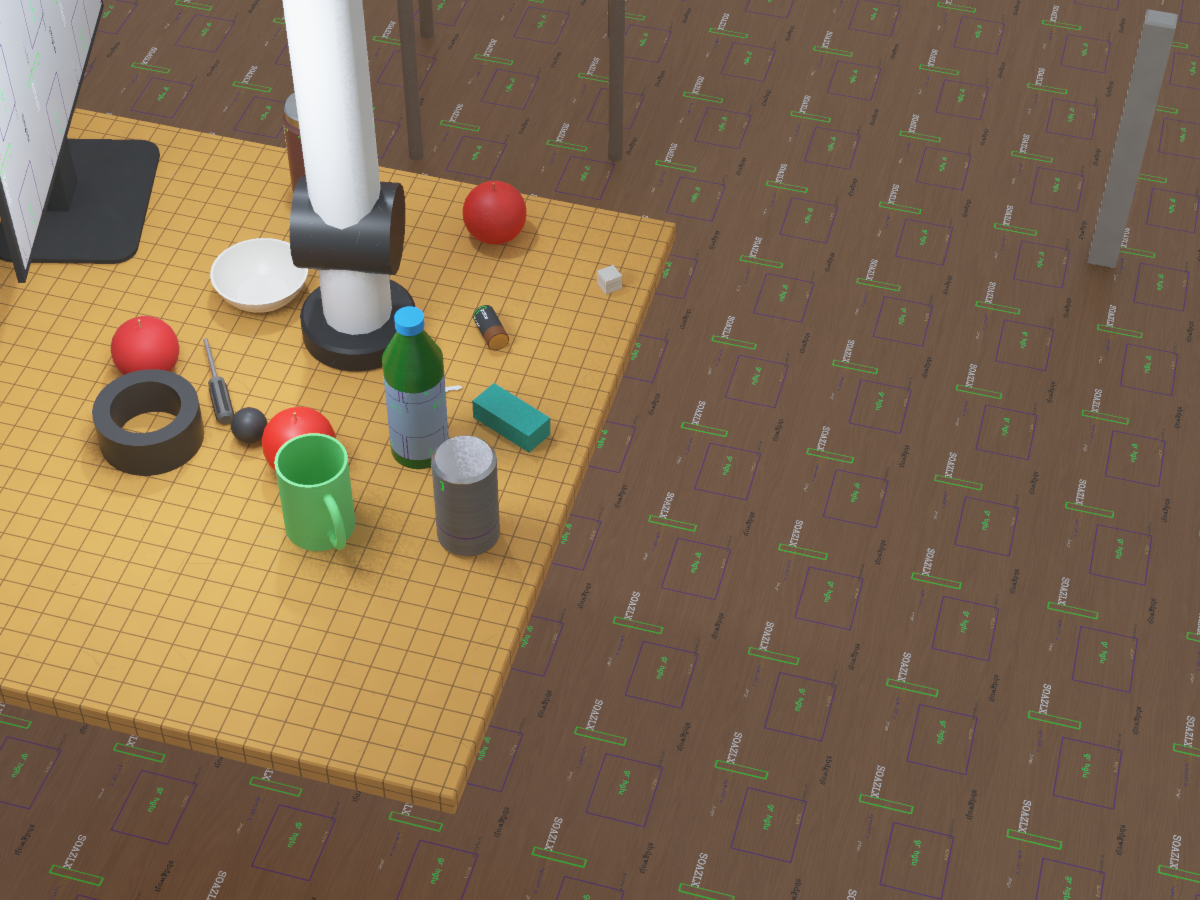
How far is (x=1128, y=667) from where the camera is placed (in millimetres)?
3269

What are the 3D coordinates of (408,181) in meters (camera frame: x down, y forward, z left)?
(-0.330, 2.618, 0.235)

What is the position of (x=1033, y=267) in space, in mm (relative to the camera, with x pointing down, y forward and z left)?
(-331, 3872, -787)

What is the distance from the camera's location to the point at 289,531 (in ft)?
7.283

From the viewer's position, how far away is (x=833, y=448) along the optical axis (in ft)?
11.715

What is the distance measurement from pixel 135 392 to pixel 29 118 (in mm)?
326

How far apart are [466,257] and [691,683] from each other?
97.2 cm

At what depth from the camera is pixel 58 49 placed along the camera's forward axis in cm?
246.3

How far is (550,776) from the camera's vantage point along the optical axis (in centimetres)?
313.0

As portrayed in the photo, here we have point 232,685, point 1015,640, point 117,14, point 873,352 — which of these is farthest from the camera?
point 117,14

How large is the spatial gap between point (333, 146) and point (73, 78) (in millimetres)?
513

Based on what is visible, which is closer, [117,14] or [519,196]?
[519,196]

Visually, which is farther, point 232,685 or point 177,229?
point 177,229

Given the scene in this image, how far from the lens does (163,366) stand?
7.716 feet

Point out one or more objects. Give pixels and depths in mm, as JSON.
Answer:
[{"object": "block", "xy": [511, 417], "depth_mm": 2315}, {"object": "bowl", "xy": [257, 275], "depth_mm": 2496}]

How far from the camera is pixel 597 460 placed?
139.74 inches

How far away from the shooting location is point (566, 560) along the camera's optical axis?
340.5cm

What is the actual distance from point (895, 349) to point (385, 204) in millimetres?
1640
